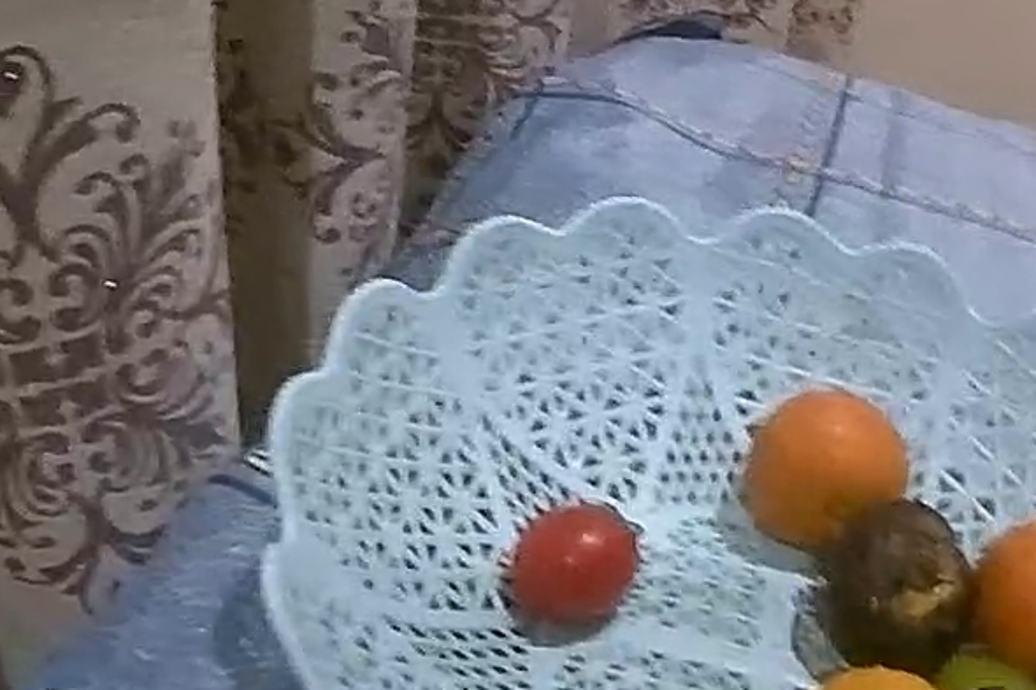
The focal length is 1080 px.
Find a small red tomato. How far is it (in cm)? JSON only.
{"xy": [571, 567], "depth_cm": 22.4}
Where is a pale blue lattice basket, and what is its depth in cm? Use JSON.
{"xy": [610, 353], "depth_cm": 27.1}
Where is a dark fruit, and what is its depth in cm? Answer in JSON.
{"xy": [901, 590], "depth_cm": 21.4}
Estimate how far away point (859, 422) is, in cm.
24.2
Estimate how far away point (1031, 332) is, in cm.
25.9
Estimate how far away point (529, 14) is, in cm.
44.1
